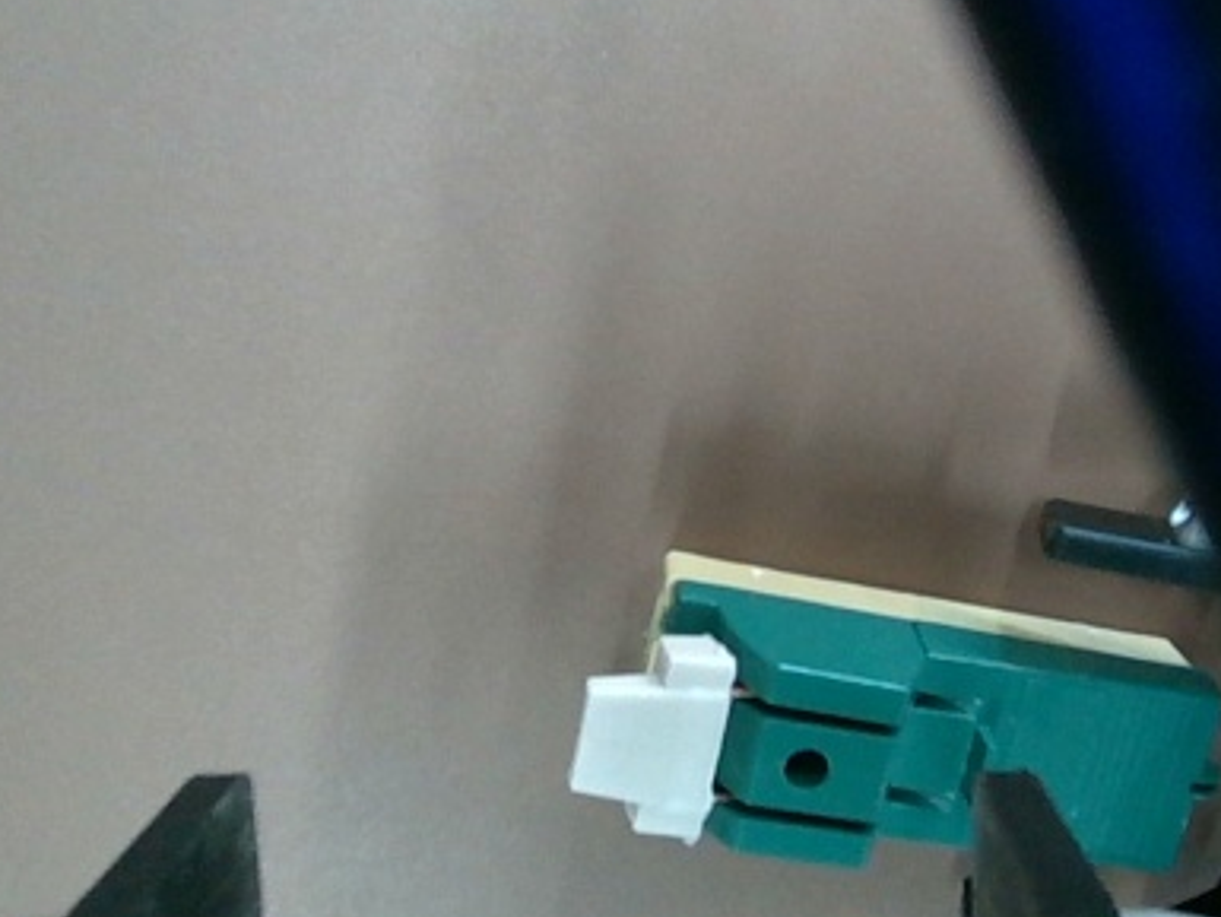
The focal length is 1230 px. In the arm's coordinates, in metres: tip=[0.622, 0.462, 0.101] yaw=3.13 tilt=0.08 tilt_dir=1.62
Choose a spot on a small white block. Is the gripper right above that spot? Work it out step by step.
Small white block: pixel (648, 737)
Where the gripper would land: (639, 537)
Gap right in the picture ≈ 0.002 m
Gap up in the picture ≈ -0.022 m
Picture right, in the arm's axes = (cos(yaw), sin(yaw)) = (cos(3.13), sin(3.13)) = (-1.000, 0.012)
Picture up, in the arm's axes = (-sin(yaw), cos(yaw)) = (-0.012, -1.000)
Move = gap right × picture right + gap up × picture up = 0.002 × (-1.000, 0.012) + (-0.022) × (-0.012, -1.000) = (-0.002, 0.022) m
New position = tip + move = (0.622, 0.462) + (-0.002, 0.022) = (0.620, 0.484) m
Length of the move = √((-0.002)² + 0.022²) = 0.022 m
Lined up (within 0.02 m)? 0.022 ≥ 0.02, so no
